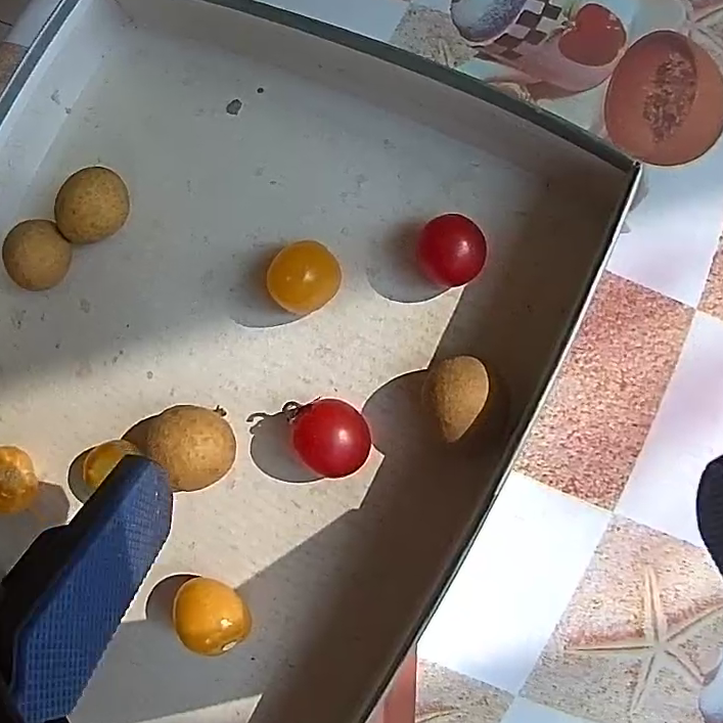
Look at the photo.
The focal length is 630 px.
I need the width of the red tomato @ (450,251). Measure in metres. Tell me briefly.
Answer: I'd estimate 0.019 metres.
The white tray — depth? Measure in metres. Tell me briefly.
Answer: Roughly 0.199 metres from the viewpoint.
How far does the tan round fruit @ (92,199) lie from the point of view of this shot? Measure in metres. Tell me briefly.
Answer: The camera is 0.180 metres from the tan round fruit @ (92,199).
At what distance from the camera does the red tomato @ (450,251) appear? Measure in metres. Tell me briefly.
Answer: Its depth is about 0.172 metres.
